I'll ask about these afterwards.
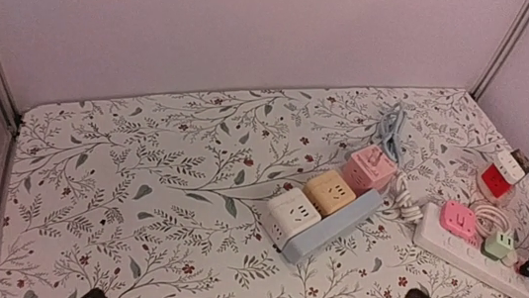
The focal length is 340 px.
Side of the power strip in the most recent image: right.
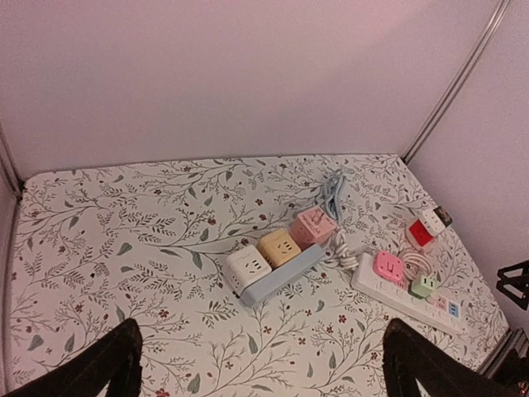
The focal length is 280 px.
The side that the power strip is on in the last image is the right.
